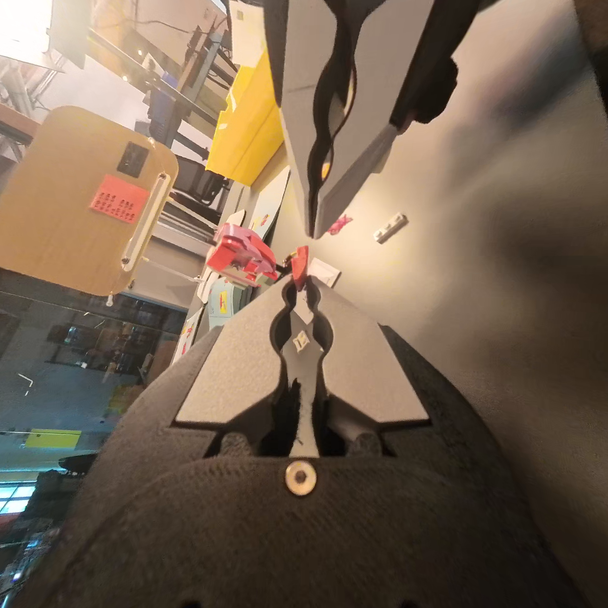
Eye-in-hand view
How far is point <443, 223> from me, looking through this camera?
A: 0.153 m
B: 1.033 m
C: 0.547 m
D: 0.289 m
A: 0.153 m
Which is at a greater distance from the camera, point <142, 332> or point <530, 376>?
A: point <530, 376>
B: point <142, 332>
B: point <142, 332>
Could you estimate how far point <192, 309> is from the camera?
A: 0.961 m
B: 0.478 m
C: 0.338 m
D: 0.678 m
D: 0.678 m
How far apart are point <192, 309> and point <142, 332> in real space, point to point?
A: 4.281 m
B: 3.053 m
A: 4.281 m
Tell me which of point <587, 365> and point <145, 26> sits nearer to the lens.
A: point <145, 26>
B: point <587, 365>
B: point <587, 365>
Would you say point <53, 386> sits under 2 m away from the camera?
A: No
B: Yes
A: No
